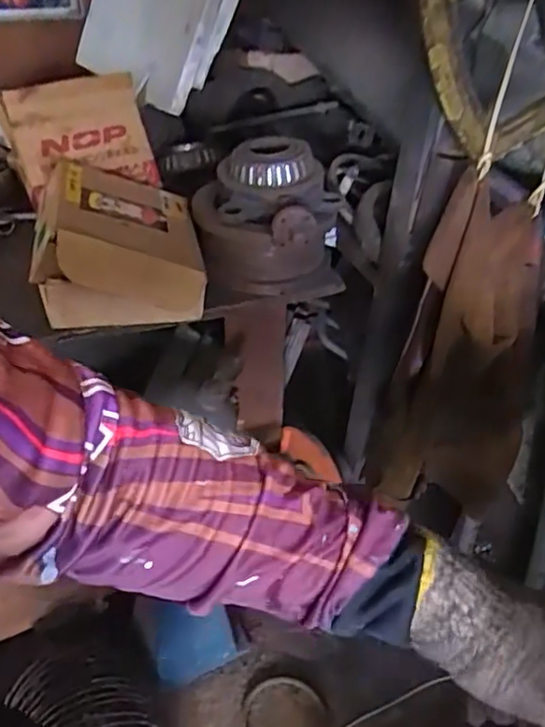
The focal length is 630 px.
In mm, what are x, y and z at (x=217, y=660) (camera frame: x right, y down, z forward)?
(-114, 613, 1262)

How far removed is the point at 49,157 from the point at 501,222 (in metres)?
0.70

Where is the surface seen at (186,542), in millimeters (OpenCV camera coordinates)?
(-43, 90, 311)

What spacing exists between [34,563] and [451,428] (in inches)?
35.49

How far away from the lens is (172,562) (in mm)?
317

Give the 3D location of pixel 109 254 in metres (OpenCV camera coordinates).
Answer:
(-0.203, -0.134, 0.808)

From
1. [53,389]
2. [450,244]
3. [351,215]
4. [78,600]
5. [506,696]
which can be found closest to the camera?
[53,389]

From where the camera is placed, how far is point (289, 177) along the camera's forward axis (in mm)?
946

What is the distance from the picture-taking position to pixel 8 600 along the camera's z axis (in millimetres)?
1151

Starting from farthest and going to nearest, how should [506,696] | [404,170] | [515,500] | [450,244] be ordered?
[515,500] → [404,170] → [450,244] → [506,696]

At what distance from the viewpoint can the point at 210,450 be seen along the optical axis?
325 millimetres

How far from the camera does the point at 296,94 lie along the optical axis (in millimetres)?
1443

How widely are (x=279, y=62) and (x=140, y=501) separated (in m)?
1.44

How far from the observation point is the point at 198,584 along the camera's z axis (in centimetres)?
32.9

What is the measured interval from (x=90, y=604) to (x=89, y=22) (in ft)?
4.11

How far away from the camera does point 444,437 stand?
110.9 centimetres

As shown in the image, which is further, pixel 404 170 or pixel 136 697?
pixel 136 697

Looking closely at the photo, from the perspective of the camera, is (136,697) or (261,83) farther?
(261,83)

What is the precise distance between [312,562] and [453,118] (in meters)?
0.66

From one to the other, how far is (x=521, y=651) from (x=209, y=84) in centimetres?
140.5

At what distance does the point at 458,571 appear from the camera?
33.5cm

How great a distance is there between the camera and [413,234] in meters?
0.89

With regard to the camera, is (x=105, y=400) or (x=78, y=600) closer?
(x=105, y=400)
